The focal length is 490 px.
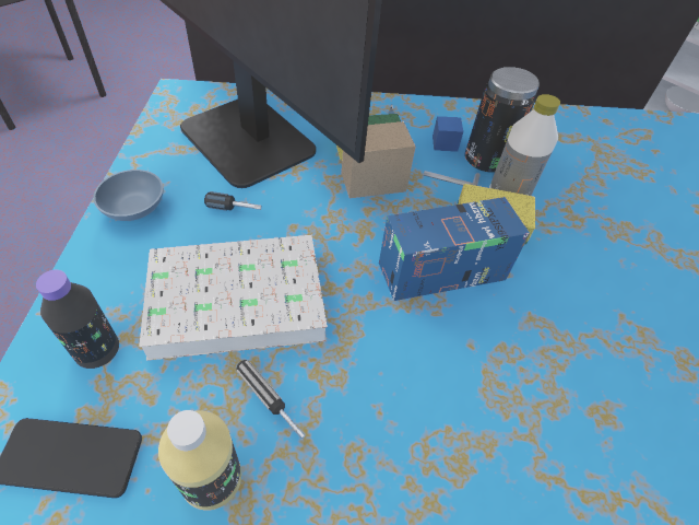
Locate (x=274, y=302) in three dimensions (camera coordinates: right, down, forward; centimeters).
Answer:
(-9.4, 5.0, 61.1)

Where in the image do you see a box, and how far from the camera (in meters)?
[380,162], 0.743 meters

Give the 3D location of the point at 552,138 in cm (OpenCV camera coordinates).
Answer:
(27.7, -17.1, 70.3)

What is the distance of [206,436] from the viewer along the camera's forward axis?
414 mm

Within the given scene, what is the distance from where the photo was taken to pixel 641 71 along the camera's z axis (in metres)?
1.17

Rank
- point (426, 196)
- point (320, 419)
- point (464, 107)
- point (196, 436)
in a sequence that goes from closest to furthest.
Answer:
point (196, 436) → point (320, 419) → point (426, 196) → point (464, 107)

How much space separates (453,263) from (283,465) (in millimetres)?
316

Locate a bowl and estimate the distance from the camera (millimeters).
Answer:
(129, 195), 757 millimeters

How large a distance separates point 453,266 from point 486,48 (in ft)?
2.37

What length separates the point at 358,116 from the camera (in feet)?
1.87

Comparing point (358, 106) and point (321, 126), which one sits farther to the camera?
point (321, 126)

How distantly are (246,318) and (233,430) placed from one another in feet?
0.43

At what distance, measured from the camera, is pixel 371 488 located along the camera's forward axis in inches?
20.27

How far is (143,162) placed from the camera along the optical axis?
814 millimetres

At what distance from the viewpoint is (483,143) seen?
2.648 feet

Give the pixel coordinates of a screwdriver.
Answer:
(225, 201)

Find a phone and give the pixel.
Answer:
[68, 457]

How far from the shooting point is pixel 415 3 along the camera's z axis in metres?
1.07

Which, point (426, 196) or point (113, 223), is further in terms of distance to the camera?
point (426, 196)

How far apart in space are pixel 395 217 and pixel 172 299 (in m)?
0.30

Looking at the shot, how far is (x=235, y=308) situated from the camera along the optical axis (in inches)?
23.66
